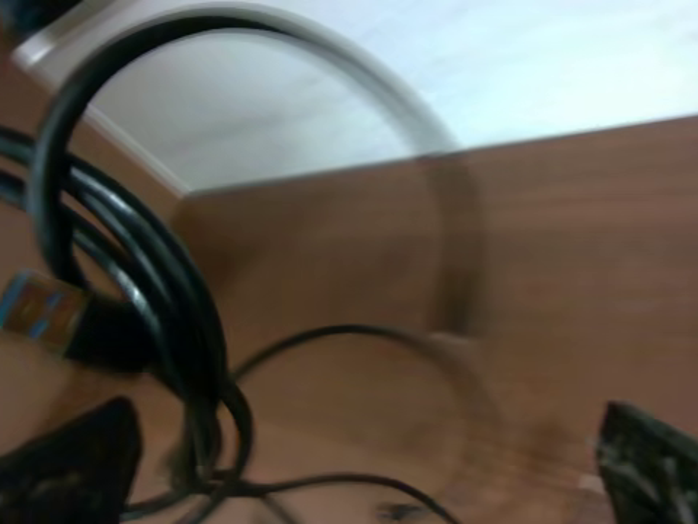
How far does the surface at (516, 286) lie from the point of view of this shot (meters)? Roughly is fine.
Its depth is about 0.51 m.
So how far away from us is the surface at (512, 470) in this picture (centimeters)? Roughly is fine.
Depth: 41 cm.
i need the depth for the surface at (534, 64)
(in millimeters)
I'd say 528 mm.
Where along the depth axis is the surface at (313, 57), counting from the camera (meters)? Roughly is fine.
I'd estimate 0.63 m.
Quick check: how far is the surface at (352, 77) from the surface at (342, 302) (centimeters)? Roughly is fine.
30 cm or so.
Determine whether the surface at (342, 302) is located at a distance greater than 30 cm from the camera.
yes
